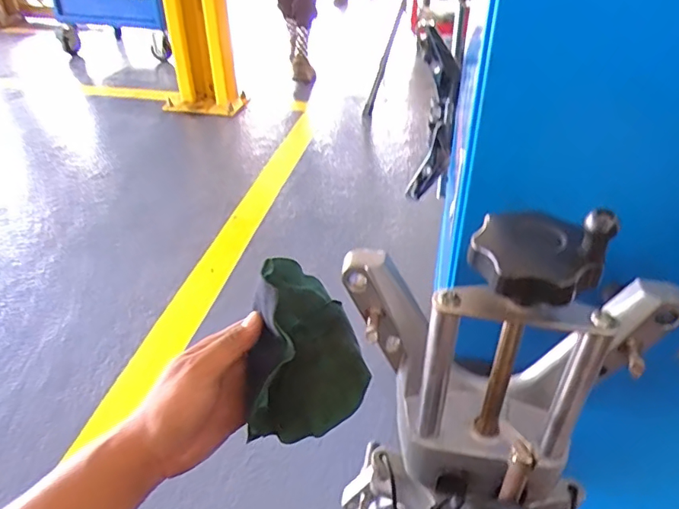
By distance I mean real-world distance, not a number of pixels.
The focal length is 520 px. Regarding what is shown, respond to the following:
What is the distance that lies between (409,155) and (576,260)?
72.27 inches

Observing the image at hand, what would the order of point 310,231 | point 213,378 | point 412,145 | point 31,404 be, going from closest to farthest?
point 213,378 < point 31,404 < point 310,231 < point 412,145

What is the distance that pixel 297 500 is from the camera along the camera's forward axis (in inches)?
36.63

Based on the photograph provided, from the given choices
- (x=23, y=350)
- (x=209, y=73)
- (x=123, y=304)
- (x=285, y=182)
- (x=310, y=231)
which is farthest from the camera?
(x=209, y=73)

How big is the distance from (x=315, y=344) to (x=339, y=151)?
166.2 cm

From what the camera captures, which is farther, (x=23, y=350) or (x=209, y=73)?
(x=209, y=73)

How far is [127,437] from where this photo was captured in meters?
0.37

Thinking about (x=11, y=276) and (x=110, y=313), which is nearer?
(x=110, y=313)

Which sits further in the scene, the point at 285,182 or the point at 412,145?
the point at 412,145

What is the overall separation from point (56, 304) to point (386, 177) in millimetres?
1109

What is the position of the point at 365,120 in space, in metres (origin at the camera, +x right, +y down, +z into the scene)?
(0.116, -0.593, 2.309)

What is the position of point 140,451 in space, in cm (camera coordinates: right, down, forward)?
(-14.1, 14.0, 37.2)

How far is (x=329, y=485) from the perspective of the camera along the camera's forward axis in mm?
946

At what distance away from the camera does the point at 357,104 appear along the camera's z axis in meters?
2.56

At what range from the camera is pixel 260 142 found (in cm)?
215.1

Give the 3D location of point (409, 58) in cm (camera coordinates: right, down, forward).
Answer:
(33.0, -91.9, 245.4)

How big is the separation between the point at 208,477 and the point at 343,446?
25.3 centimetres

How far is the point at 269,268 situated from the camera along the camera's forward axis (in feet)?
1.38

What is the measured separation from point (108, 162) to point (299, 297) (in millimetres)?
1806

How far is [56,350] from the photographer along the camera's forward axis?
124.0 cm

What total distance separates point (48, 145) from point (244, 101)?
88.0 centimetres

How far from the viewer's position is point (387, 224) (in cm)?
163.7

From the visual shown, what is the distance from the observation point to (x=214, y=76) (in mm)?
2344
